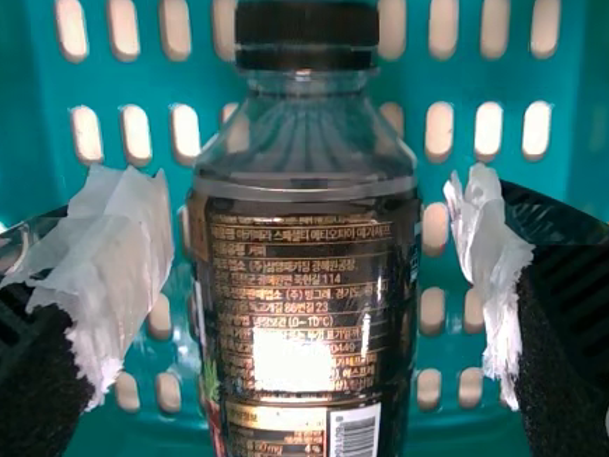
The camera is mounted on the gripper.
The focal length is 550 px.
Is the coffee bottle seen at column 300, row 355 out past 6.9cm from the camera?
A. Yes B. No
A. Yes

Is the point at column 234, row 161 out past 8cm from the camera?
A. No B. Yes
B. Yes

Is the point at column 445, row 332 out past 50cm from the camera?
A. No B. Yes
A. No

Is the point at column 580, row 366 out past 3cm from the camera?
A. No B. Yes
B. Yes

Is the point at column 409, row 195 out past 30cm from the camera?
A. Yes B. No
B. No

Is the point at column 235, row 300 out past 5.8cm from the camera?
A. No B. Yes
B. Yes

